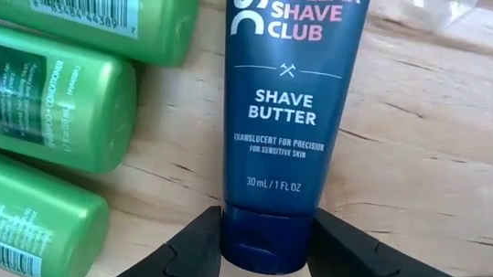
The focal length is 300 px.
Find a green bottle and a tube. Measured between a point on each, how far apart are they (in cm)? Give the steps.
Green bottle: pixel (37, 100), depth ~ 8.2 cm
Tube: pixel (292, 37), depth ~ 6.8 cm
Offset across the image ~ 6.9 cm
Depth offset = 8.2 - 6.8 = 1.4 cm
Straight-line distance = sqrt(offset across the image**2 + depth offset**2) = sqrt(6.9**2 + 1.4**2) = 7.0 cm
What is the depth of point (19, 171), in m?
0.101
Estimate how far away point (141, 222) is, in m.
0.117
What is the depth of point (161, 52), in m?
0.079
